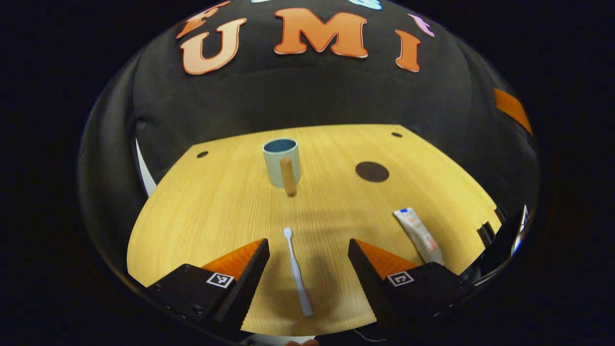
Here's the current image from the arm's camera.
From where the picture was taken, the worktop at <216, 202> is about 11.8 in away.
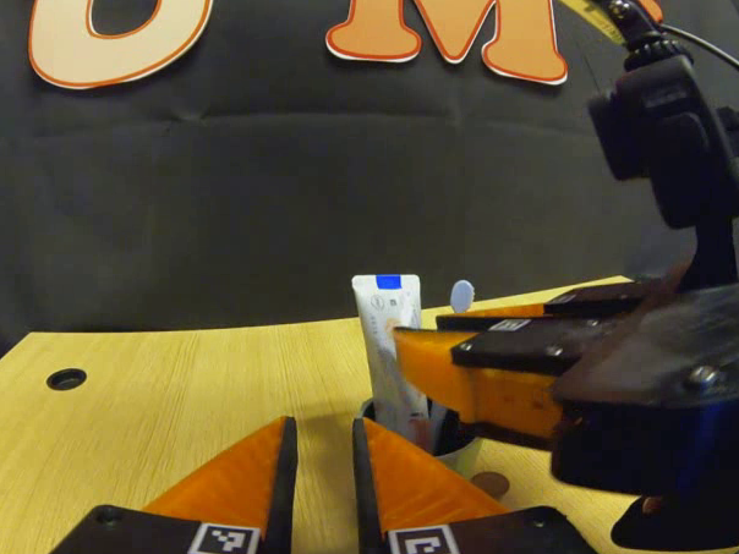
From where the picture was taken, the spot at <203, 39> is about 13.8 in away.
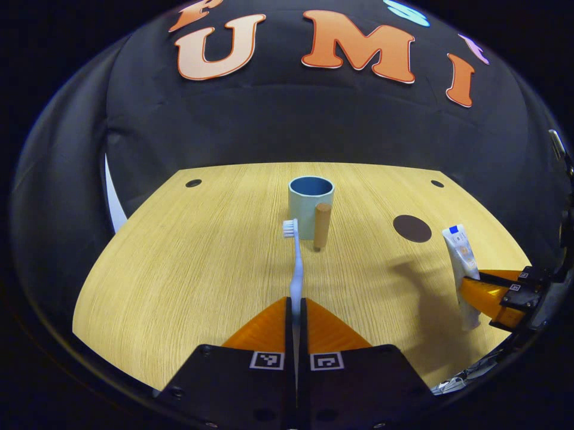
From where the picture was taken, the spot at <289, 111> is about 20.7 in away.
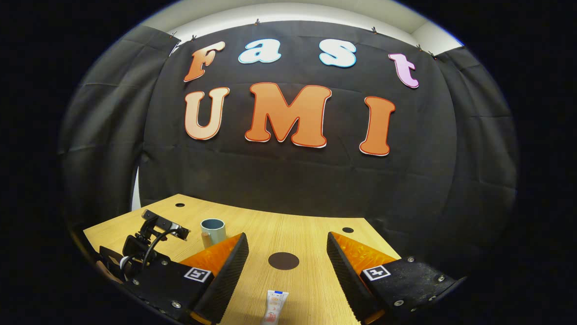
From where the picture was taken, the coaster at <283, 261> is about 13.8 in away.
